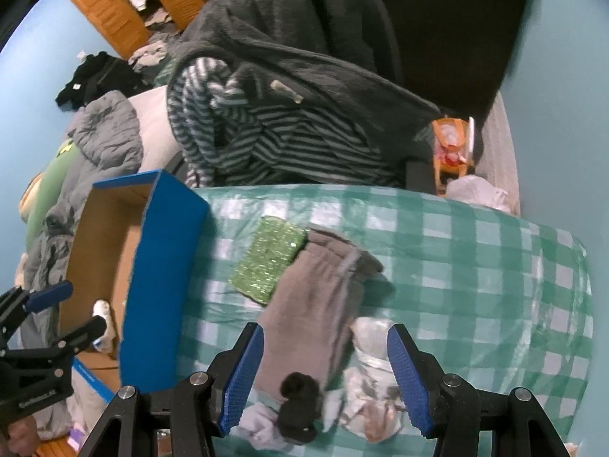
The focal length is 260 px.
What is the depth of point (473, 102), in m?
0.742
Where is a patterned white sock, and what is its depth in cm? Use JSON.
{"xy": [373, 387], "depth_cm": 23.0}
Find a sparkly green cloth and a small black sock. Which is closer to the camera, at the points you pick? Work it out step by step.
Sparkly green cloth: at (268, 259), depth ≈ 29.9 cm
Small black sock: at (300, 402), depth ≈ 23.5 cm
Comparison: 23.5 < 29.9
Answer: small black sock
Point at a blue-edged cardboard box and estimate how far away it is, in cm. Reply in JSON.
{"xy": [168, 261], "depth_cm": 28.9}
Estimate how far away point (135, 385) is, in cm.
22.8
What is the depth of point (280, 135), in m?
0.464
